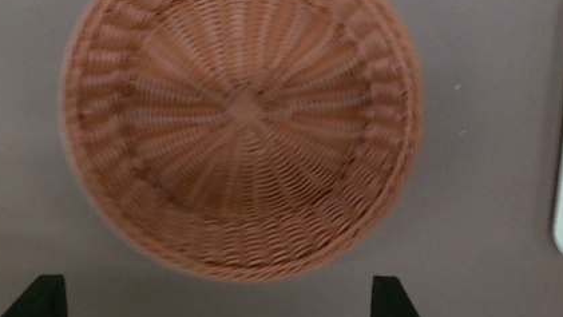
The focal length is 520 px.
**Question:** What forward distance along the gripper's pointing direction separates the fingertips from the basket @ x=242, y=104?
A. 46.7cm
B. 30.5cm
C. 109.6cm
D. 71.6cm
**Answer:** B. 30.5cm

